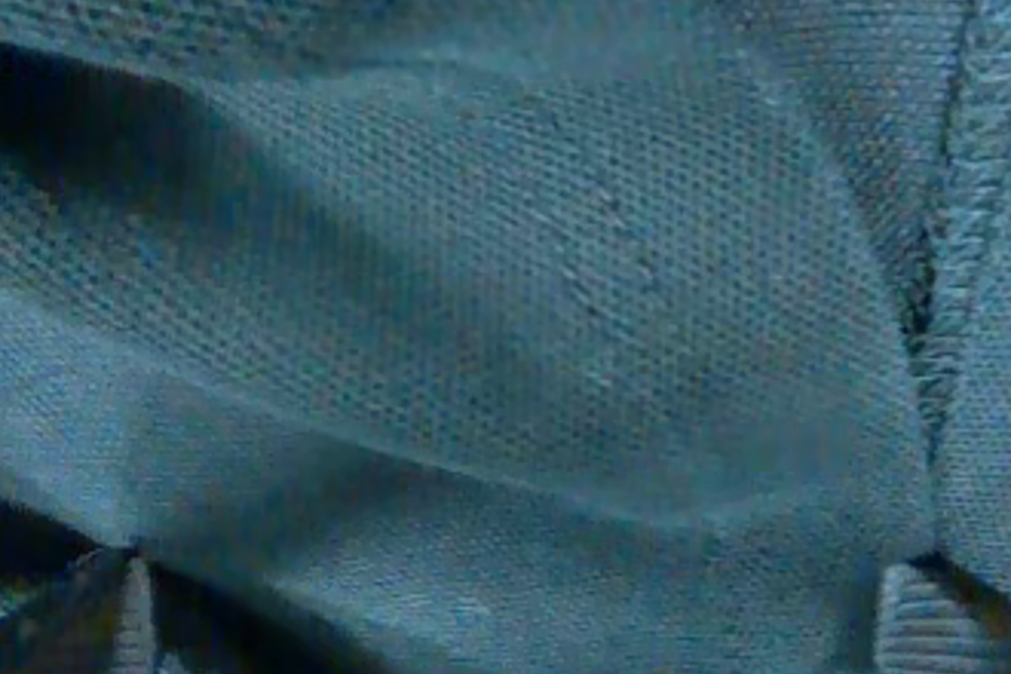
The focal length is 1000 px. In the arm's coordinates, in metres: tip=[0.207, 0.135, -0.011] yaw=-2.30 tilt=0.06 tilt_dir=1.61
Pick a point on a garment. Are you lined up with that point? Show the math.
Garment: at (381, 145)
Going straight down, the gripper lands at: (544, 581)
Gap right in the picture ≈ -0.013 m
Gap up in the picture ≈ 0.046 m
Picture right, in the arm's axes = (cos(yaw), sin(yaw)) = (cos(-2.30), sin(-2.30)) = (-0.666, -0.746)
Picture up, in the arm's axes = (-sin(yaw), cos(yaw)) = (0.746, -0.666)
Move = gap right × picture right + gap up × picture up = -0.013 × (-0.666, -0.746) + 0.046 × (0.746, -0.666) = (0.043, -0.021) m
Target = tip + move = (0.207, 0.135) + (0.043, -0.021) = (0.250, 0.114) m
Length of the move = √(0.043² + (-0.021)²) = 0.048 m
Lined up (within 0.02 m)? 0.048 ≥ 0.02, so no
